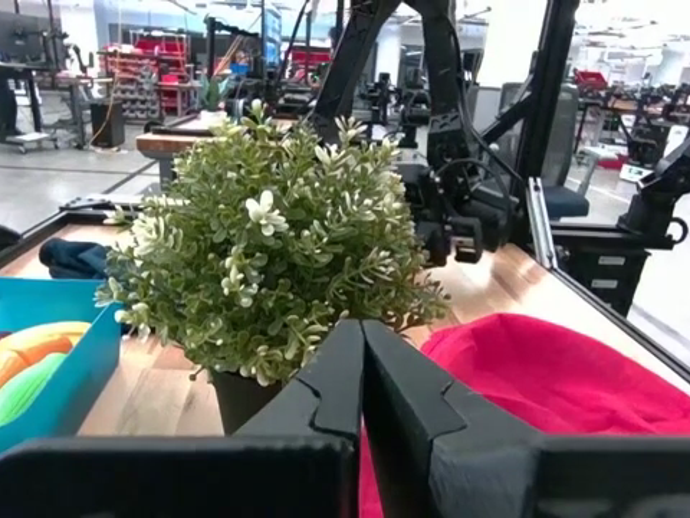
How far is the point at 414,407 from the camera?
6.7cm

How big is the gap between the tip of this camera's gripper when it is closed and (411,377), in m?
0.034

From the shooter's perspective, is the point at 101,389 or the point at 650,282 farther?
the point at 650,282

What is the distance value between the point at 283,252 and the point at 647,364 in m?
0.412

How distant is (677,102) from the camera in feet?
13.319

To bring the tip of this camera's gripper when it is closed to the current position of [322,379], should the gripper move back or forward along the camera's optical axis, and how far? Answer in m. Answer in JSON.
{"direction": "back", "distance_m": 0.036}

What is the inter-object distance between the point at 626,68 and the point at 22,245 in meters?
4.881

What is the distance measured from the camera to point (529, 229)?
766 mm

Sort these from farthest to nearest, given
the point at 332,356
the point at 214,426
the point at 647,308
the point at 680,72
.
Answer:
the point at 680,72, the point at 647,308, the point at 214,426, the point at 332,356

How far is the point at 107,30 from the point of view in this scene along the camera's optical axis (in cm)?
428.8

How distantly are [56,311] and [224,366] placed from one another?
0.268 meters

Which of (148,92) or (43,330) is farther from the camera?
(148,92)

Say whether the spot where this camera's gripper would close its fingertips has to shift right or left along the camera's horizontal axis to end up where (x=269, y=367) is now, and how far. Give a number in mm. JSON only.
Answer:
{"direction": "left", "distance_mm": 39}

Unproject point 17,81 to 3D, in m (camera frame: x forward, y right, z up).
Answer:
(4.617, -3.370, 1.830)

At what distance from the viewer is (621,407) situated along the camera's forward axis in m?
0.370

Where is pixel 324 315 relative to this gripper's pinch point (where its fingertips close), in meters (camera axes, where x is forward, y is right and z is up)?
(0.108, -0.015, -0.007)

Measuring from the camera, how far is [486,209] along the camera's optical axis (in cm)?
60.3

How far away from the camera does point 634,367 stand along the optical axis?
40.6 centimetres

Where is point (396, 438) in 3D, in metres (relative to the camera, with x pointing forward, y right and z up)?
(0.076, 0.008, -0.029)

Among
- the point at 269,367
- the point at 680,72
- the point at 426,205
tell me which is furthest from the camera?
the point at 680,72

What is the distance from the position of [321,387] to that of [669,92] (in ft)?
16.742

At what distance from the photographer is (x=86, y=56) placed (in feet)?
14.294

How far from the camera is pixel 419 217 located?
62.4 centimetres

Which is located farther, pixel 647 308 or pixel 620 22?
pixel 620 22

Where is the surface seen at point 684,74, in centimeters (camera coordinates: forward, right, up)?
(401.3, 285.5, 155.3)

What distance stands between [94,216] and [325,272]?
2.099ft

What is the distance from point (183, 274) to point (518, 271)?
1.838ft
